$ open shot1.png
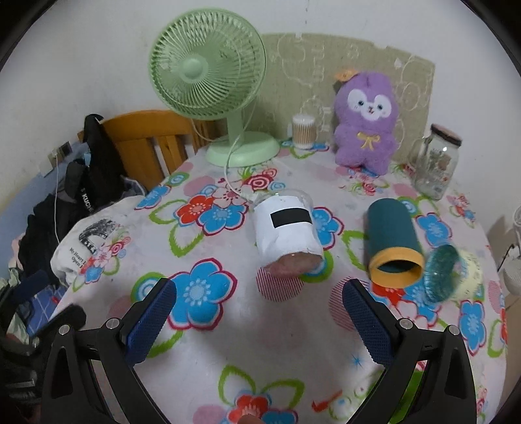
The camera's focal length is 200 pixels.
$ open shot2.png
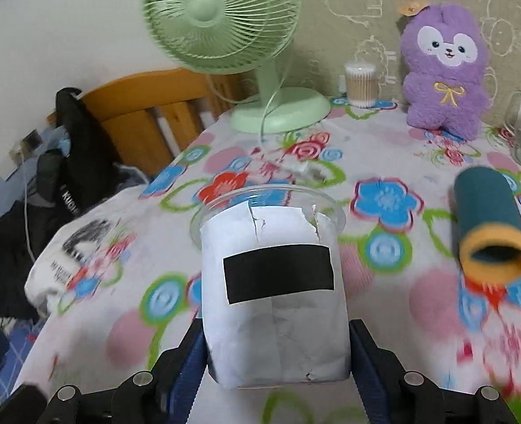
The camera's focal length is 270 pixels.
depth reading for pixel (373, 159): 31.4 centimeters.
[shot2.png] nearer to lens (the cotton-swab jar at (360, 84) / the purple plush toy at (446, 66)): The purple plush toy.
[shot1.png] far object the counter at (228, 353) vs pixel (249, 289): Pixel (249, 289).
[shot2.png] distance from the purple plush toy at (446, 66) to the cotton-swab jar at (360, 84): 15.4 centimeters.
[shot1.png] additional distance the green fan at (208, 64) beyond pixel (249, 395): 9.7 centimeters.
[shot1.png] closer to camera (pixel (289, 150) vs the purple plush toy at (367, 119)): The purple plush toy at (367, 119).
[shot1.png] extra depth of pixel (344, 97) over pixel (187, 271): 8.4 centimeters.
